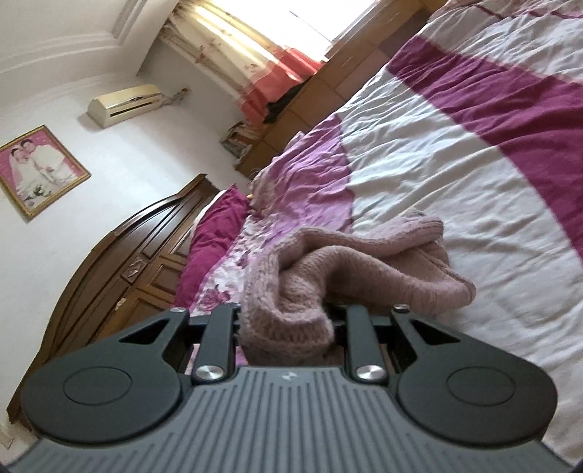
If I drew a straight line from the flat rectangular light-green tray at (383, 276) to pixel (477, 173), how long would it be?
not in the image

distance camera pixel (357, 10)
2041mm

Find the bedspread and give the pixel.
(456, 164)

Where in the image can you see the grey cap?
not in this picture

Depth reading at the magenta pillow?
1254mm

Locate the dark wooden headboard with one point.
(120, 262)

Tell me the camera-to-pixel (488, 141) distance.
296mm

